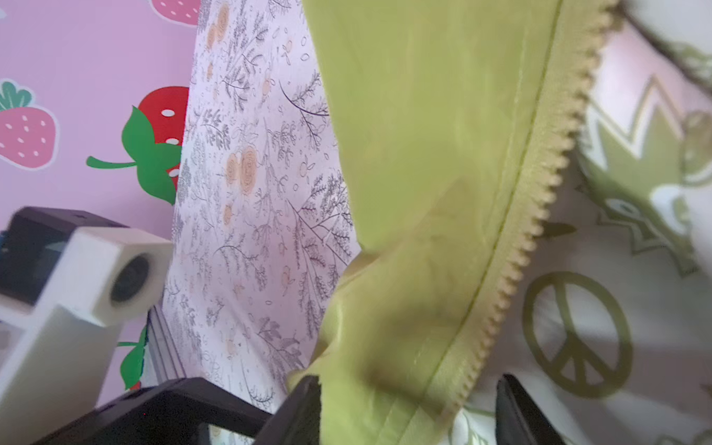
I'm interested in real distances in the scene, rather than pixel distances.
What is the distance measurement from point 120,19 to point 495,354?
583 mm

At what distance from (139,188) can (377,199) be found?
521mm

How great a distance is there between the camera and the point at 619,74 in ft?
0.18

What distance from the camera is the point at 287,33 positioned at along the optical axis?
0.841ft

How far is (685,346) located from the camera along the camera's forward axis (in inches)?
2.82

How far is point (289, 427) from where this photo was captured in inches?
3.14

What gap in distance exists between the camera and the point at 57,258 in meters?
0.14

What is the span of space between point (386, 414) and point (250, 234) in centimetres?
21.9

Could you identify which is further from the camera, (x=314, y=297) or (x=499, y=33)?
(x=314, y=297)

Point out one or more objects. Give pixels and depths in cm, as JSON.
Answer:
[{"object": "tan zipper teeth", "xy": [558, 150], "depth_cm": 6.3}]

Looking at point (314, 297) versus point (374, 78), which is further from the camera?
point (314, 297)

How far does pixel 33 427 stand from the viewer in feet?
0.48

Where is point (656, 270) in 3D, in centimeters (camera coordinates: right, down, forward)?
(7.2, 1.1, 7.6)

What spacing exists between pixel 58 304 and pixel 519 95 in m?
0.16

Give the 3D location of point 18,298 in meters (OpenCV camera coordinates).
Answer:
(-0.114, 0.023, 0.142)

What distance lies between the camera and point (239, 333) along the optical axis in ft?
1.01

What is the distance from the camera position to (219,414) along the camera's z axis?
181 millimetres

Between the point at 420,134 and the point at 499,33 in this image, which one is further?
the point at 420,134
